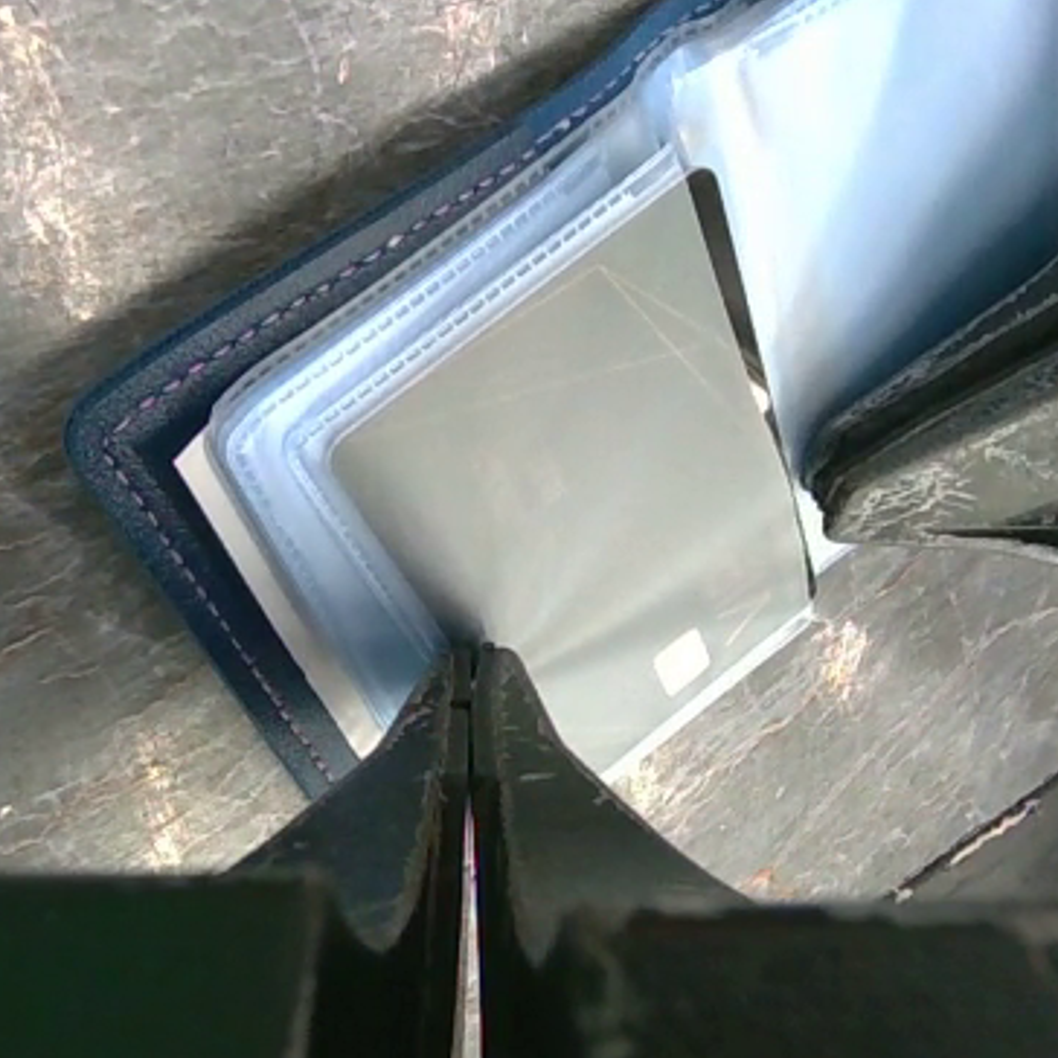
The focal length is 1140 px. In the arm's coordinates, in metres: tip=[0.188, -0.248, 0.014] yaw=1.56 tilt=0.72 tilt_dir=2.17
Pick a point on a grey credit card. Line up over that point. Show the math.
Grey credit card: pixel (574, 489)
Going straight down, the gripper lands at: (433, 650)
Offset right in the picture ≈ 0.016 m
Offset up in the picture ≈ 0.023 m
Picture right, in the arm's axes = (cos(yaw), sin(yaw)) = (cos(1.56), sin(1.56)) = (0.011, 1.000)
Picture up, in the arm's axes = (-sin(yaw), cos(yaw)) = (-1.000, 0.011)
Move = offset right × picture right + offset up × picture up = 0.016 × (0.011, 1.000) + 0.023 × (-1.000, 0.011) = (-0.023, 0.016) m
Target = tip + move = (0.188, -0.248) + (-0.023, 0.016) = (0.165, -0.232) m
Length of the move = √((-0.023)² + 0.016²) = 0.028 m
Lined up to begin with (within 0.02 m)? 0.028 ≥ 0.02, so no
